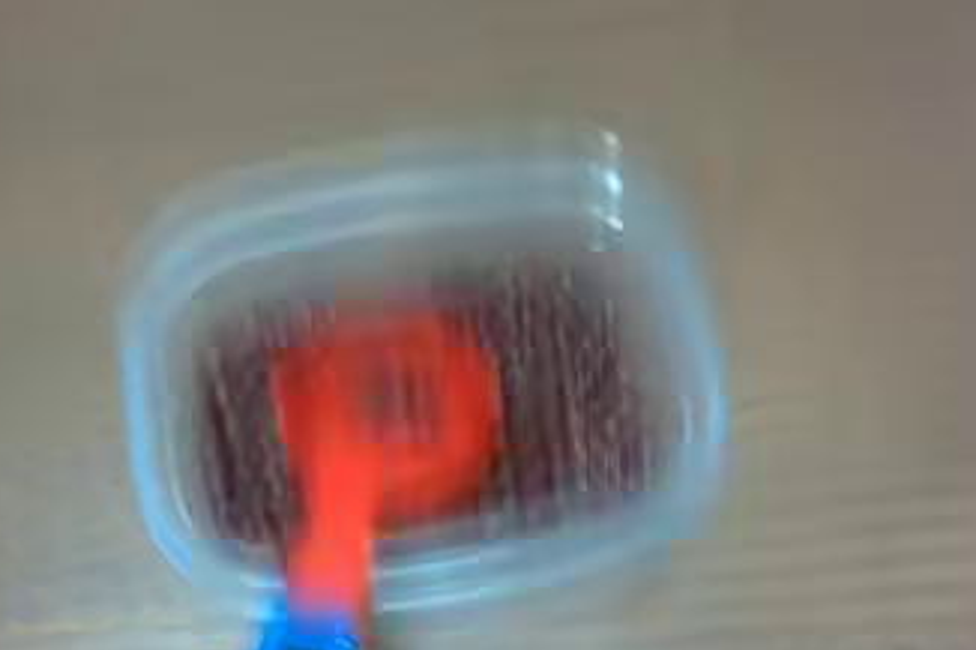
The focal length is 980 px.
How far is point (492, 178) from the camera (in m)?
0.37
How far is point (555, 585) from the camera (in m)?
0.31
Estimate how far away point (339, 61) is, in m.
0.39
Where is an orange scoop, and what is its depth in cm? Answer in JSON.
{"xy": [387, 387], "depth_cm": 29.7}
